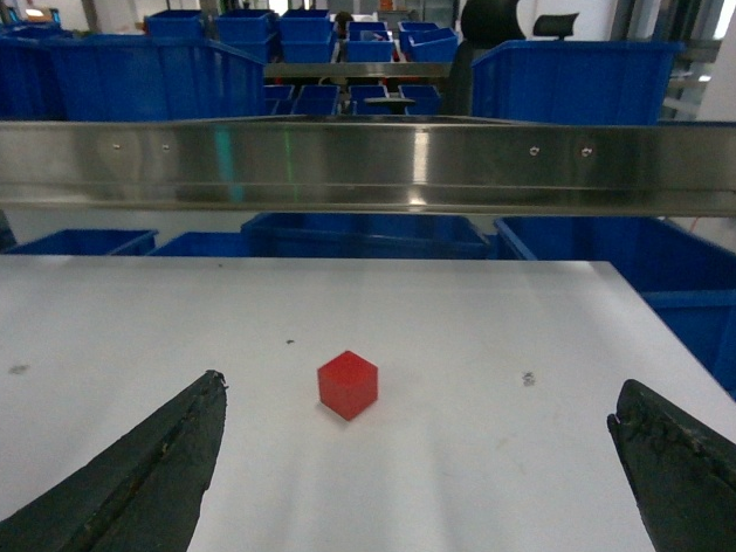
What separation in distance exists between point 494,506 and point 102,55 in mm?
1074

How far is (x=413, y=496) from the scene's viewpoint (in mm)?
308

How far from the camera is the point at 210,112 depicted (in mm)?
993

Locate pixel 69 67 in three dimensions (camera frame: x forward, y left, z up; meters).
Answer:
(0.965, 0.603, 0.423)

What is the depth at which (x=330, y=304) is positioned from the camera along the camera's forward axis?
519 mm

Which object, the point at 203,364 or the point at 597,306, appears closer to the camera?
the point at 203,364

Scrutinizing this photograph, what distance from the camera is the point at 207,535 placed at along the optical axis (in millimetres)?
287

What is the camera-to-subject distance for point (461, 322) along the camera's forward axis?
1.602ft

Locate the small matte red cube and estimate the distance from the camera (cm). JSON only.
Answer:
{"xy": [346, 384], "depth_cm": 35.7}

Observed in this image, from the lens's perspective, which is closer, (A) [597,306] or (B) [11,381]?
(B) [11,381]

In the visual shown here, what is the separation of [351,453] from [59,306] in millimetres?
392

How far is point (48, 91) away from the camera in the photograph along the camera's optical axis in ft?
3.379

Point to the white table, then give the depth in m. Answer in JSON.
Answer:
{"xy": [485, 332], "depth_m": 0.471}

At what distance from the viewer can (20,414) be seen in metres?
0.382

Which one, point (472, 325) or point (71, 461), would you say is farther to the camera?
point (472, 325)

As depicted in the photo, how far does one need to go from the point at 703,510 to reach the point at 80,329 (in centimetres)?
54.1

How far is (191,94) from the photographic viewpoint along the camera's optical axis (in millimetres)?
979

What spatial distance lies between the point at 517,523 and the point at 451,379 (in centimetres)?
13.8

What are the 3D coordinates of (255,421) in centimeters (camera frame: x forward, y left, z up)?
(36.8, 8.8, -11.5)
